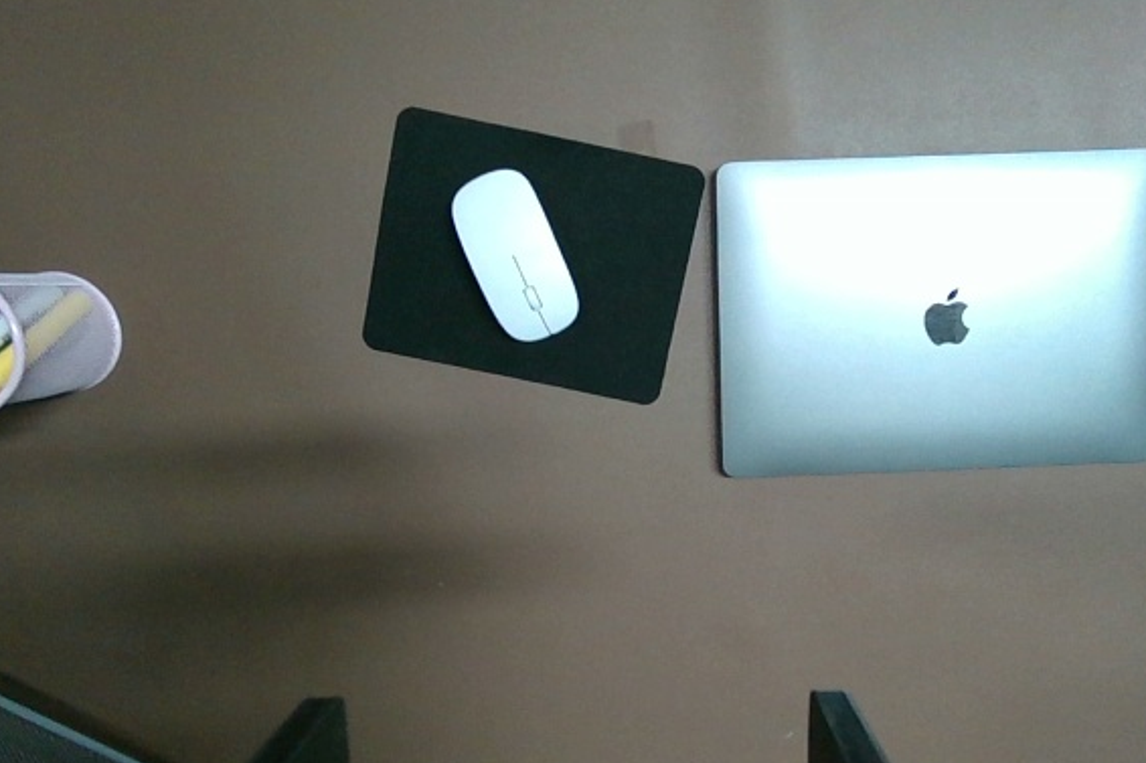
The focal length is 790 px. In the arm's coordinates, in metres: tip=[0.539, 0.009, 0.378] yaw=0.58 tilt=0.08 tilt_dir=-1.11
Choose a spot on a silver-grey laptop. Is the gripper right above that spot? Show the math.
Silver-grey laptop: pixel (930, 314)
Where the gripper would land: (622, 412)
Gap right in the picture ≈ 0.208 m
Gap up in the picture ≈ 0.064 m
Picture right, in the arm's axes = (cos(yaw), sin(yaw)) = (cos(0.58), sin(0.58)) = (0.836, 0.548)
Picture up, in the arm's axes = (-sin(yaw), cos(yaw)) = (-0.548, 0.836)
Move = gap right · picture right + gap up · picture up = 0.208 · (0.836, 0.548) + 0.064 · (-0.548, 0.836) = (0.139, 0.167) m
Target = tip + move = (0.539, 0.009) + (0.139, 0.167) = (0.678, 0.176) m
Distance to move = √(0.139² + 0.167²) = 0.217 m
Lined up (within 0.02 m)? 0.217 ≥ 0.02, so no
